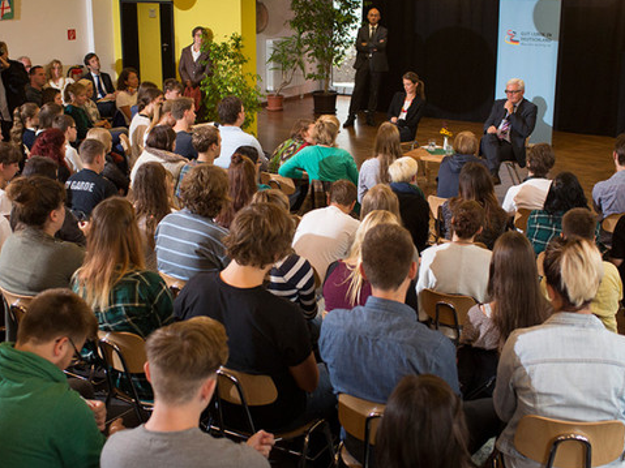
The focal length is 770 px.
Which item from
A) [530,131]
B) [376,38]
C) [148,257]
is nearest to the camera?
[148,257]

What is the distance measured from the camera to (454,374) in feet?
9.05

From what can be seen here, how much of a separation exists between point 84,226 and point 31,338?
2480 mm

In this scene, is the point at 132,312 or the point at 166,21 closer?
the point at 132,312

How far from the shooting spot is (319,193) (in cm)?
762

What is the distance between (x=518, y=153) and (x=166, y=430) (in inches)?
287

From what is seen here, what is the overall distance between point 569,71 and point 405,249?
10.5 m

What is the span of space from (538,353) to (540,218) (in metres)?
2.67

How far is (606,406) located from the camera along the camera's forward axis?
2756 millimetres

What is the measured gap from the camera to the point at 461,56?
44.4 ft

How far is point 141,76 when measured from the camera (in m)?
11.6

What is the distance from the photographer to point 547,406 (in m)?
2.77

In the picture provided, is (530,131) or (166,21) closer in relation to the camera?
(530,131)

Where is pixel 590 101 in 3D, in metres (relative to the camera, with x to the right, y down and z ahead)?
(4.33, -2.07, 12.18)

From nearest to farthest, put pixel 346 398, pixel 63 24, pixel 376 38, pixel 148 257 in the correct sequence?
pixel 346 398
pixel 148 257
pixel 63 24
pixel 376 38

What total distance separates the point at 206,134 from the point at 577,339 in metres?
3.71

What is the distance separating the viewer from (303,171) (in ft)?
22.1

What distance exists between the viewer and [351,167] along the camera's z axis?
6756 millimetres

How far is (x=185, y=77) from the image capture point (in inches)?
419

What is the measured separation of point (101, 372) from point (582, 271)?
2.64m

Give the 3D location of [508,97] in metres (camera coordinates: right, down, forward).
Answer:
(2.18, -1.53, 8.70)

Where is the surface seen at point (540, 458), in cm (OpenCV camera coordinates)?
(82, 81, 277)

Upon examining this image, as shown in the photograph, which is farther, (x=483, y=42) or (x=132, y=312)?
(x=483, y=42)
